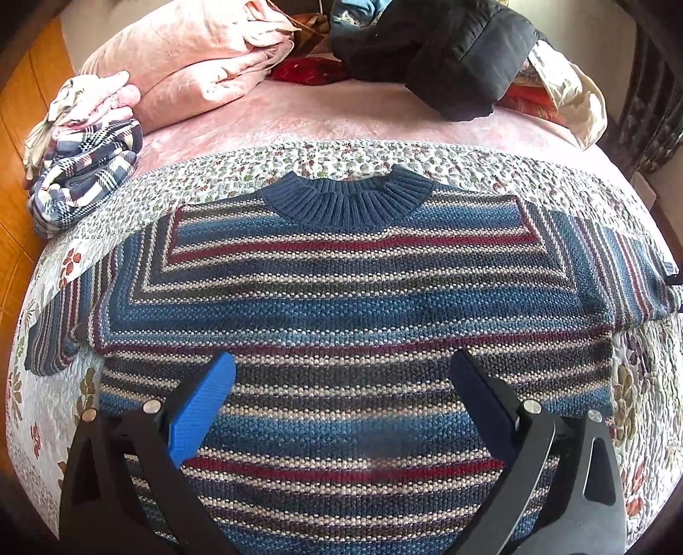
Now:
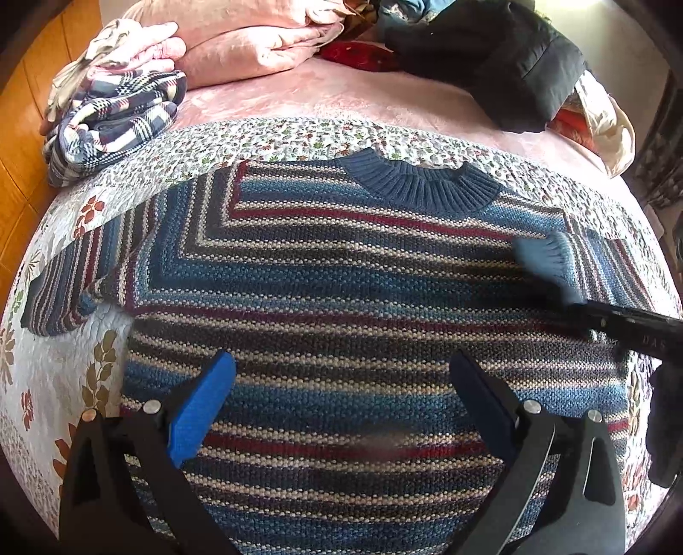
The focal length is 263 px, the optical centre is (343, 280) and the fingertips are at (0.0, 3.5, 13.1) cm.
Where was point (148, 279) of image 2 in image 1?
[109, 324]
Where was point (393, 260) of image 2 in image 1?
[300, 286]
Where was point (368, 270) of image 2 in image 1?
[275, 300]
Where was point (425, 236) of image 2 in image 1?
[336, 257]
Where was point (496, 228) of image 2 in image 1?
[424, 232]
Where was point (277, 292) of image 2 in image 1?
[201, 328]
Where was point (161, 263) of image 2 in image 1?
[117, 309]
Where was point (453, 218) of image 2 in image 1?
[371, 231]
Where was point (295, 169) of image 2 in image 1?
[221, 208]
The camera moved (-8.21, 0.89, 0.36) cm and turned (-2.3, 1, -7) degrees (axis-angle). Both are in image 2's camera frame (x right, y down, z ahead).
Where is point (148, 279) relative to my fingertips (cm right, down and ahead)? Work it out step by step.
Match in image 1: (109, 324)
Lens distortion: too large to triangulate
Depth ≈ 18.8 cm
Right of the camera ≈ -17.4 cm
Down from the camera ≈ -0.1 cm
From the fingertips = (right, down, depth) − fingertips = (-17.4, -0.1, 18.8) − (0.0, 3.5, 13.1) = (-17.4, -3.6, 5.7) cm
If I closed now, would that point be between the fingertips? no
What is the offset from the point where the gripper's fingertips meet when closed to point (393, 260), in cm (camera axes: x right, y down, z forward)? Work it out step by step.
Match in image 1: (300, 286)
Lens distortion: small
Corrected for the turn = (300, 286) rotated by (2.3, -1, 7) degrees = (296, 270)
Parallax in x = 296 − 393 = -97 px
Pixels from centre = 296 − 343 = -47 px
Depth = (focal length × move right − pixels from centre × move ahead) ÷ parallax = (263 × (-8.21) − (-47) × 0.36) ÷ (-97) = (-2159.23 − (-16.92)) ÷ (-97) = -2142.31 ÷ (-97) = 22.1 cm
Right of the camera ≈ 4.3 cm
Down from the camera ≈ -1.8 cm
From the fingertips = (right, down, depth) − fingertips = (4.3, -1.8, 22.1) − (0.0, 3.5, 13.1) = (4.3, -5.3, 9.0) cm
If I closed now, would that point be between the fingertips? no
